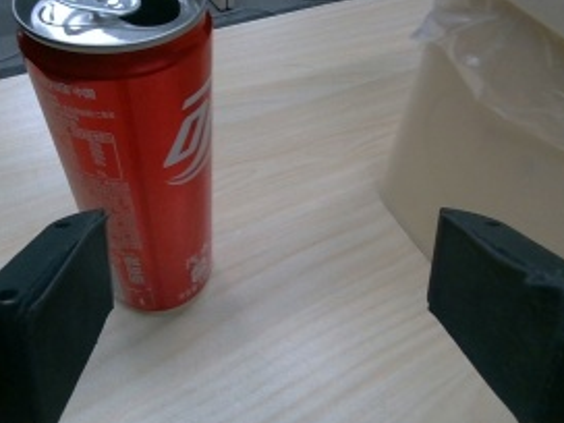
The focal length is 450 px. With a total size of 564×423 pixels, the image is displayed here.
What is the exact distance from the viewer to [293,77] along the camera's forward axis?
354 millimetres

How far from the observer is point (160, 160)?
5.49 inches

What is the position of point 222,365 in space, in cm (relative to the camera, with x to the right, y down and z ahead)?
(-2.8, 7.2, 20.8)

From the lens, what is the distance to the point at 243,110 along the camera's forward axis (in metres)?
0.322

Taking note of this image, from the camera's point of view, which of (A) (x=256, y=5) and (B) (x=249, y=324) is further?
(A) (x=256, y=5)

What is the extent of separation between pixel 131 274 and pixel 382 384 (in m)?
0.125

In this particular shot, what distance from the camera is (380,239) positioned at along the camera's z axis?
0.868ft

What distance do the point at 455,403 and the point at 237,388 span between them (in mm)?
99

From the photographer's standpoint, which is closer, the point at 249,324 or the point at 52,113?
the point at 52,113

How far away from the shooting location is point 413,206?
25.5 cm

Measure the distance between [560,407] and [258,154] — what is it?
0.240 metres

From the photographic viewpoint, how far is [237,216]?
262 mm

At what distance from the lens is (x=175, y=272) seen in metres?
0.193

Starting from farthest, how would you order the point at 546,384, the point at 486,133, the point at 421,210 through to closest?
the point at 421,210
the point at 486,133
the point at 546,384

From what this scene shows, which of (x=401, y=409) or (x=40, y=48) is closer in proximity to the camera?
(x=40, y=48)

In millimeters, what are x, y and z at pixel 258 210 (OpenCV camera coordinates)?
(-15, -1, 267)

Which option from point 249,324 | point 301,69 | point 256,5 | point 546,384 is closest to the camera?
point 546,384

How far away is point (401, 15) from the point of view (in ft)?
1.429

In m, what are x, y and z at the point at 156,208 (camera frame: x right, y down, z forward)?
(-0.045, -0.001, 0.156)

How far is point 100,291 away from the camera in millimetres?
89

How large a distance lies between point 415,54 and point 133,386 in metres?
0.341

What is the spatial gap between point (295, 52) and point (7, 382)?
354 millimetres

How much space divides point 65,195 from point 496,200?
22.7cm
